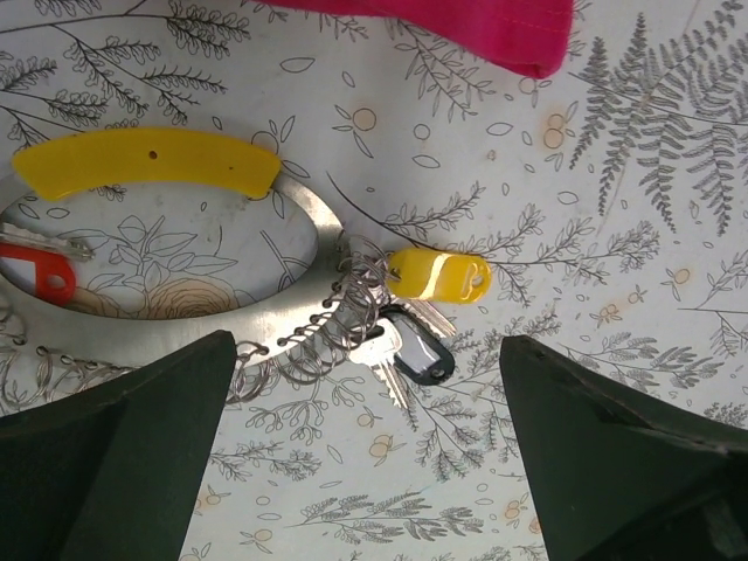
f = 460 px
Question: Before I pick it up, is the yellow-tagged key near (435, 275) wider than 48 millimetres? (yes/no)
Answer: No.

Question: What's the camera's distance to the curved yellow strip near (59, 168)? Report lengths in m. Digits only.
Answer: 0.144

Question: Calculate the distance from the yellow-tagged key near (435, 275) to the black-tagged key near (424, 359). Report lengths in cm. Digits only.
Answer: 4.2

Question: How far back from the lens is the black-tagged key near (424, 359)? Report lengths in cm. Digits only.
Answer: 20.5

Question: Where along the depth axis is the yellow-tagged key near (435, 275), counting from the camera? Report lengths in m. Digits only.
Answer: 0.186

